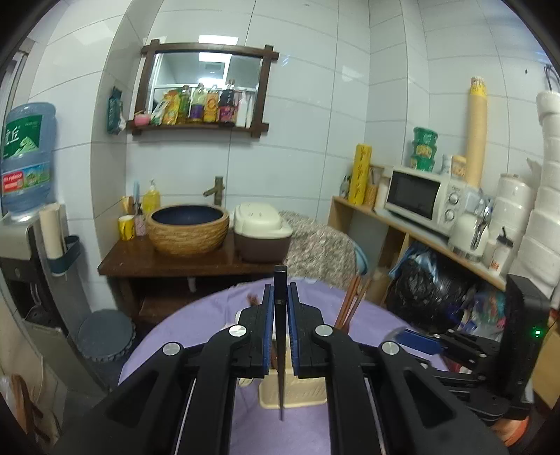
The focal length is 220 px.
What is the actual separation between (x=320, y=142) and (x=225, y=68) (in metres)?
0.729

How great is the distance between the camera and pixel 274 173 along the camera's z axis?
121.4 centimetres

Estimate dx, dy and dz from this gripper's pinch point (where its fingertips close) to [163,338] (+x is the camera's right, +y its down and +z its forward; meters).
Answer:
(-0.280, 0.212, 0.286)

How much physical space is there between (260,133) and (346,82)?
71.6 cm

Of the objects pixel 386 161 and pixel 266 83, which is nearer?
pixel 266 83

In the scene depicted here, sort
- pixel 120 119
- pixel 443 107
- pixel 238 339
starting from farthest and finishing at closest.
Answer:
1. pixel 443 107
2. pixel 120 119
3. pixel 238 339

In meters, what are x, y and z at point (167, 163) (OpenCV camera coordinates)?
(-0.605, -0.380, 0.987)

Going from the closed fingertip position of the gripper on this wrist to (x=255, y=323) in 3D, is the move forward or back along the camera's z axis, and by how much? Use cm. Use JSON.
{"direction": "back", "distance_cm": 4.6}

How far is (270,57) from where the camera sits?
896mm

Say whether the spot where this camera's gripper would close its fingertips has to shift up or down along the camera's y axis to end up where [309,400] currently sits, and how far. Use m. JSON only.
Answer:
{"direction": "down", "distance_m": 0.275}

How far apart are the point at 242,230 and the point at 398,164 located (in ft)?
3.107

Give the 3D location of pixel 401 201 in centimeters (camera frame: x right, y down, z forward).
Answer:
(61.8, -17.3, 96.7)

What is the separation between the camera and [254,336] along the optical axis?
0.250 ft

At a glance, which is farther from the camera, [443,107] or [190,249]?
[443,107]

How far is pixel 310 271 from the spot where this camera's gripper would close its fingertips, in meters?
0.795

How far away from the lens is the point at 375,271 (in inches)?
47.43

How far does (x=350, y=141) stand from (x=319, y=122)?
0.858ft

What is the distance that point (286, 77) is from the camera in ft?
3.298

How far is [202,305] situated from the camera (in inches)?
21.54

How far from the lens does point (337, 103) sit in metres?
1.160

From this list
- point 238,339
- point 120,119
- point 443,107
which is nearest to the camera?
point 238,339

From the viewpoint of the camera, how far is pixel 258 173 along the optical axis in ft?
3.876

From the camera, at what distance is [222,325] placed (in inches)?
19.62

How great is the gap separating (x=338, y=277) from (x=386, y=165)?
729 mm

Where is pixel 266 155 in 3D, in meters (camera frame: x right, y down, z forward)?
(-0.079, -0.449, 1.157)

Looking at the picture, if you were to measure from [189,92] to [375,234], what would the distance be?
4.429ft
